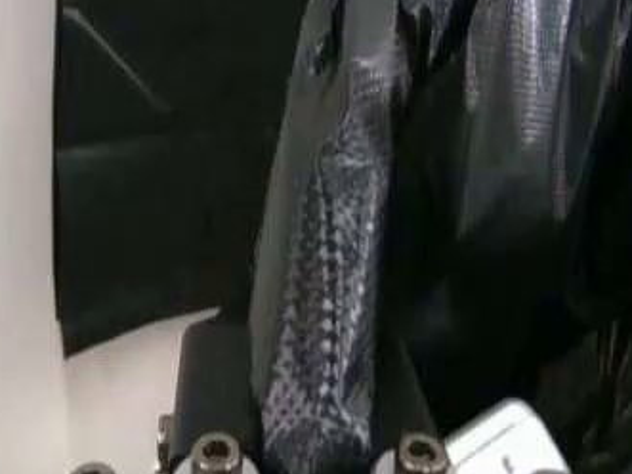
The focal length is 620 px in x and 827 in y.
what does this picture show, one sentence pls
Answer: A blurry close-up of dark, glossy, wrinkled material above some black hardware with metal bolts.
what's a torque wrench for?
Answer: It tightens a fastener to a specific torque so it's neither too loose nor overtightened.
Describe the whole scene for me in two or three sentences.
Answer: A dark, shiny, crumpled material with a light speckled pattern hangs down the middle of the view, close to the camera. More glossy black material fills the right side, and there's a dark panel next to pale surfaces on the left. Metal bolts and dark hardware show along the bottom edge.
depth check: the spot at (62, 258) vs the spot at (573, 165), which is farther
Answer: spot at (62, 258)
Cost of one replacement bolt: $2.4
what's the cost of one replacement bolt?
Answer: One replacement bolt costs $2.4.
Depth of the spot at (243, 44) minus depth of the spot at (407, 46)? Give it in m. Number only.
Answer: 0.269
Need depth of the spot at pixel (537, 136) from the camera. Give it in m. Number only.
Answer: 0.146
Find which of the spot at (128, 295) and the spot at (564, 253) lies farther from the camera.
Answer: spot at (128, 295)
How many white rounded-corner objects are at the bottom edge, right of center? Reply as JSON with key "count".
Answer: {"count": 1}
